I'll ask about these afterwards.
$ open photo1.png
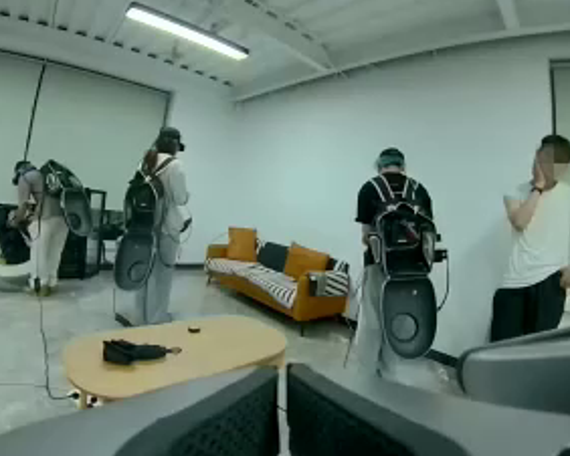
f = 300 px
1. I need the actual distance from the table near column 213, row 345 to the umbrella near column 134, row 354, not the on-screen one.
35 cm.
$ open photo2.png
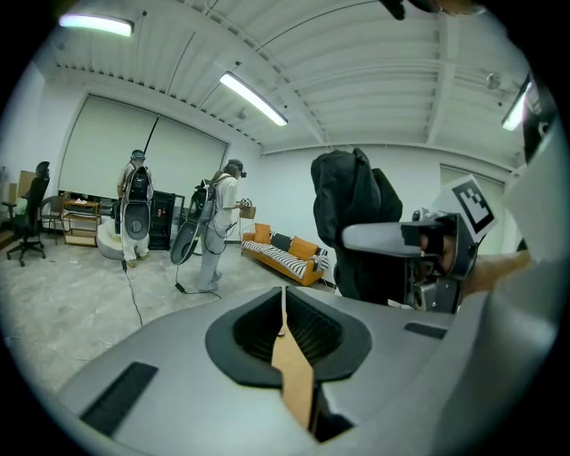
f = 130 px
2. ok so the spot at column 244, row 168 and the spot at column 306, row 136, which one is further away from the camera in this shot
The spot at column 244, row 168.
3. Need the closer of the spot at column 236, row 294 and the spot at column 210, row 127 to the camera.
The spot at column 236, row 294.
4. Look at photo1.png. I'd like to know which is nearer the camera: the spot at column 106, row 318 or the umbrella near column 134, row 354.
The umbrella near column 134, row 354.
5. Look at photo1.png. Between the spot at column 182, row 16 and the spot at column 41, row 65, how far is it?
195 cm.
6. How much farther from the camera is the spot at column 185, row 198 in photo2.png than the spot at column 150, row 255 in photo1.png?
48 cm.
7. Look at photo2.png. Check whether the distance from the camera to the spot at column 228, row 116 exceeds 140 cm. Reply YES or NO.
YES.
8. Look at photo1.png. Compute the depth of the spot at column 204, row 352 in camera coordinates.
121 cm.
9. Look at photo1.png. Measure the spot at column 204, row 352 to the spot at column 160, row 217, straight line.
123 cm.
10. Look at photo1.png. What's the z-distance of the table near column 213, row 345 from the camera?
127 cm.
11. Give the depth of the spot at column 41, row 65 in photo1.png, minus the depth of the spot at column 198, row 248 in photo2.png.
58 cm.
